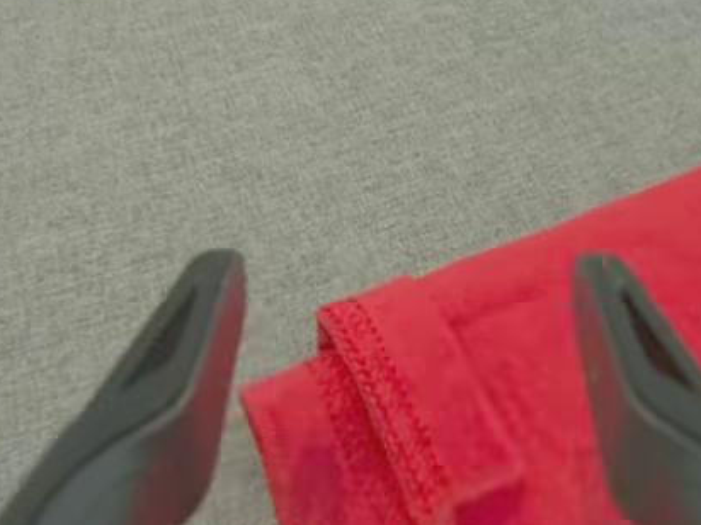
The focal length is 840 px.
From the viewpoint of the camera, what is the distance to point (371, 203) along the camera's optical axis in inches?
7.46

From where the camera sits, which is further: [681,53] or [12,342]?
[681,53]

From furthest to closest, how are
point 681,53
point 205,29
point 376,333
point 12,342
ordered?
point 205,29 → point 681,53 → point 12,342 → point 376,333

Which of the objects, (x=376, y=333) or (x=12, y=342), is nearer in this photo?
(x=376, y=333)

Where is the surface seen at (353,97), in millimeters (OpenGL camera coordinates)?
(1, 43, -213)

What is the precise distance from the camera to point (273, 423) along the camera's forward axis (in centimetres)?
15.0

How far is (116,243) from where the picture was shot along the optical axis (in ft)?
0.621

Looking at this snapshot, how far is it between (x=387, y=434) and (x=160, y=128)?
11.2 cm

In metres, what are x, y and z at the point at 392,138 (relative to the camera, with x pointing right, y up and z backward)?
(0.010, 0.031, -0.203)

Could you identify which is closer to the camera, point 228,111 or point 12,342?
point 12,342

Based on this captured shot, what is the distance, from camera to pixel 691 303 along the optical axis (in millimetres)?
160

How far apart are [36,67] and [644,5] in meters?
0.174

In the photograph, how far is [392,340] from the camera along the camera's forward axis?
14.9 centimetres

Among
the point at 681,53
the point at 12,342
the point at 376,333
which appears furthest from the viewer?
the point at 681,53

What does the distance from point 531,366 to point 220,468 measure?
59 millimetres

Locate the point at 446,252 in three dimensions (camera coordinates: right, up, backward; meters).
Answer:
(0.021, 0.002, -0.178)

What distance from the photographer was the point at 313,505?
0.466 feet

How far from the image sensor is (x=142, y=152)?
0.684ft

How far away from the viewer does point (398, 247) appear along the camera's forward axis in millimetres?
180

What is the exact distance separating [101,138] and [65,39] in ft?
0.172

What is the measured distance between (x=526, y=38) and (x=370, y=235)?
0.082m

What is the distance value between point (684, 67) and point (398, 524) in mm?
142

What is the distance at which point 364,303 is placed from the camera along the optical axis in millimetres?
154
